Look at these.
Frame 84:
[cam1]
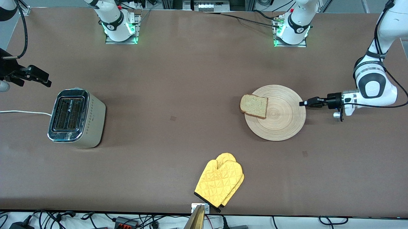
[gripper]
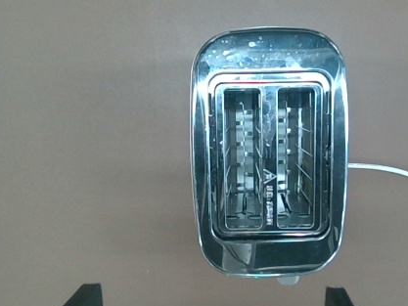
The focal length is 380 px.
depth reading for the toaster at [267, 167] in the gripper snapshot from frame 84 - 371 mm.
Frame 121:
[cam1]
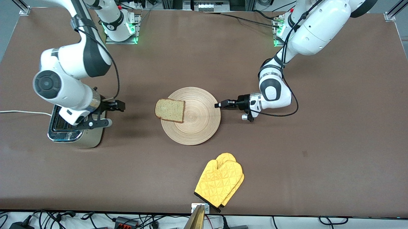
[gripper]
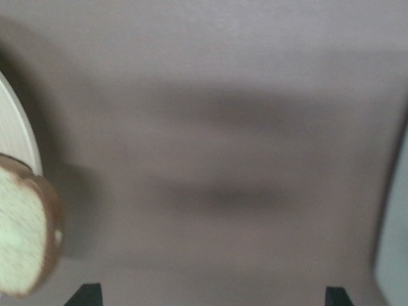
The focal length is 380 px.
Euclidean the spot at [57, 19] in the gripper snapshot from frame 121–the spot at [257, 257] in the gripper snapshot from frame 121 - 294 mm.
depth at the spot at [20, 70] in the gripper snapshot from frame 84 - 571 mm.
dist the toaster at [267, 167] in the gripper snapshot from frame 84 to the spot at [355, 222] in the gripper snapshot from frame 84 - 256 mm.
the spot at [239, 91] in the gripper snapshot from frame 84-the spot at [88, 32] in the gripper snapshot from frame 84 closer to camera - The spot at [239, 91] in the gripper snapshot from frame 84.
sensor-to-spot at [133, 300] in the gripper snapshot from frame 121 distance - 412 mm.
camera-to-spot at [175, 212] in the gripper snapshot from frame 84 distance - 572 mm.
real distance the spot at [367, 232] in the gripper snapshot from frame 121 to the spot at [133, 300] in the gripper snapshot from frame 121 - 255 mm.
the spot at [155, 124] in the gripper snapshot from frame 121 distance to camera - 363 mm.
